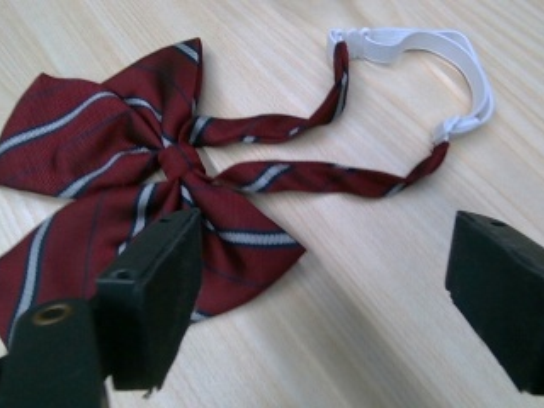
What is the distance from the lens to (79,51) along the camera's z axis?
0.200m

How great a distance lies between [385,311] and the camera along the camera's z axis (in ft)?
0.479

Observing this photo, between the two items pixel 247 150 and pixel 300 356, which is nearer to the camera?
pixel 300 356

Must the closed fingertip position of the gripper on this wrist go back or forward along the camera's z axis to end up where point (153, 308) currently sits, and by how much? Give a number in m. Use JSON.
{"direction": "back", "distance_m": 0.043}

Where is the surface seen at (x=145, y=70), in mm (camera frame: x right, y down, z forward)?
(-61, -65, 181)

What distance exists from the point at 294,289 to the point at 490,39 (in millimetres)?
158

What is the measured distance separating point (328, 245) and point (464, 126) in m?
0.083

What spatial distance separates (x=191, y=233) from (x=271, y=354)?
0.079 m

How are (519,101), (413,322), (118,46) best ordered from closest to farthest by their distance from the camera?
(413,322) → (519,101) → (118,46)

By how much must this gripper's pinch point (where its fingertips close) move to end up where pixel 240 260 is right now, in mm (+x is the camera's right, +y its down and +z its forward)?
(-26, 16, 35)

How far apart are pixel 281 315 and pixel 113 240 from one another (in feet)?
0.253

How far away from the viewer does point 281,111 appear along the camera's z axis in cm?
17.8

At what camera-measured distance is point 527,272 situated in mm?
67

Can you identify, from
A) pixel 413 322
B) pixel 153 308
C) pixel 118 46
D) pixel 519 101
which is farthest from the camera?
pixel 118 46

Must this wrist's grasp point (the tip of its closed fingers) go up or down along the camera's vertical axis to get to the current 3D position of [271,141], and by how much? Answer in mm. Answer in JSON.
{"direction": "up", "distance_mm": 35}

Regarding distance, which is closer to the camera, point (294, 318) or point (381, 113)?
point (294, 318)

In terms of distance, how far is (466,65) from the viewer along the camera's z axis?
0.174 meters

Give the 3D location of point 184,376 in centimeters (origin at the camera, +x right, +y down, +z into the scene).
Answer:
(-3.4, 6.8, 14.6)

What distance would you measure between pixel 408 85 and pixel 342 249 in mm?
87

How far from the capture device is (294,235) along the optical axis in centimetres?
15.9

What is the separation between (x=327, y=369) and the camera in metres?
0.142

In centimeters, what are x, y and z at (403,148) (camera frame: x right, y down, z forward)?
(6.0, -2.5, 16.7)

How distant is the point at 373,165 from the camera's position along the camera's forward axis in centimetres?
16.5

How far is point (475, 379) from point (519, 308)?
0.085 metres

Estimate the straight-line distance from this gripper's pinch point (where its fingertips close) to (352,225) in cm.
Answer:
5.1

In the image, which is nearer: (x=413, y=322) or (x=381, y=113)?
(x=413, y=322)

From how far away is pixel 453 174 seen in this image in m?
0.161
